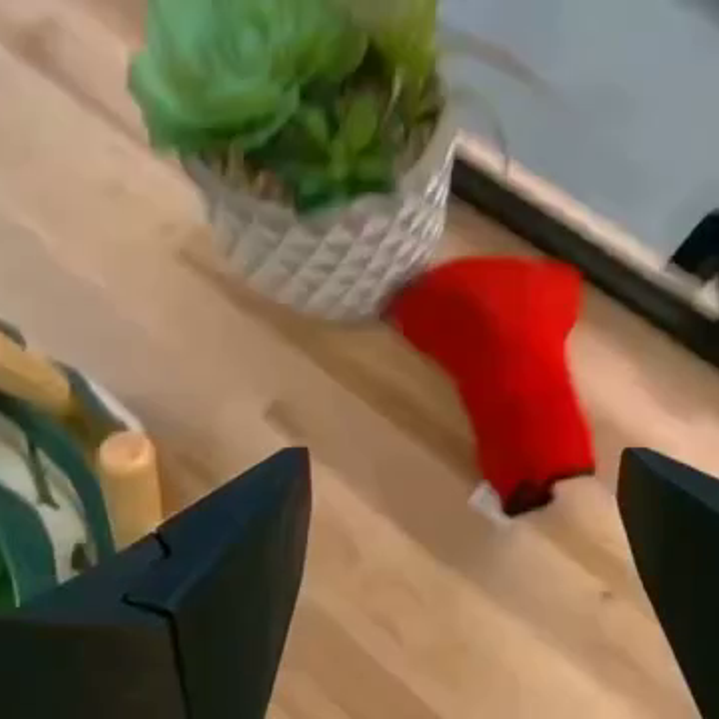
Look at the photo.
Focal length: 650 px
<question>The plant pot at pixel (328, 244) — how much sideways and how much up or down to line up?
A: 1.9 in to the left and 0.1 in up
B: 1.9 in to the right and 0.1 in up</question>
<answer>A</answer>
<question>Would the hand remain short of the plant pot at pixel (328, 244) following a 20 in forward move along its axis?
A: Yes
B: No</question>
<answer>B</answer>
